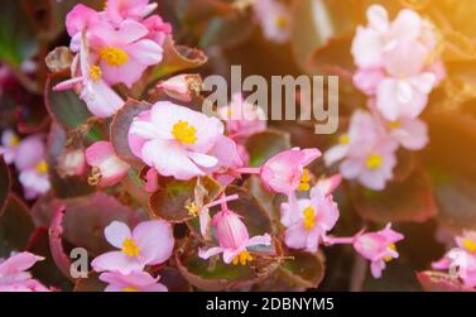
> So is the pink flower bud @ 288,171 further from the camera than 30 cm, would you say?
yes
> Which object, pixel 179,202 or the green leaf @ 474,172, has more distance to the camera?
the green leaf @ 474,172
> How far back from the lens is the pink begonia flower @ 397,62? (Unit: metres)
0.468 m
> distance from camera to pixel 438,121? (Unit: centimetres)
51.0 cm
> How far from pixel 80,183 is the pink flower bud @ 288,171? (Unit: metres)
0.093 m
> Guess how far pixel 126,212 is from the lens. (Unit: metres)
0.432 m
